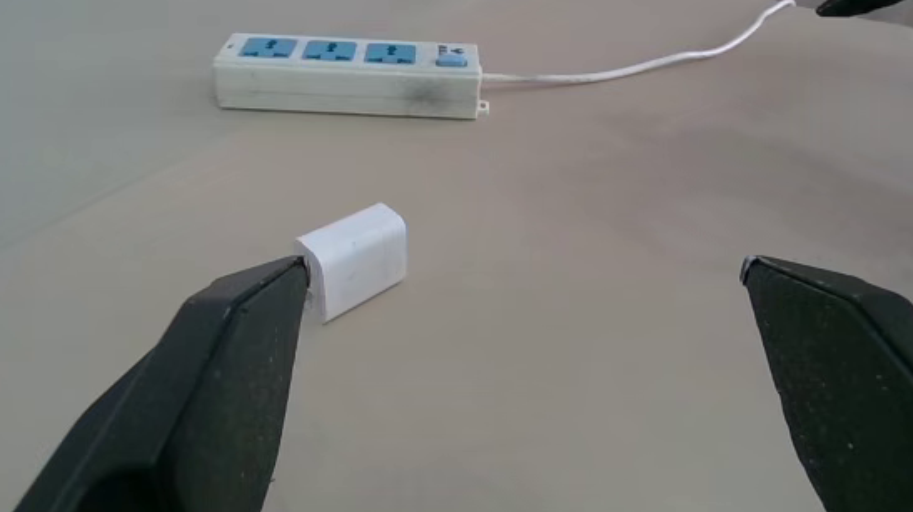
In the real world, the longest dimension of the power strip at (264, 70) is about 7 inches.
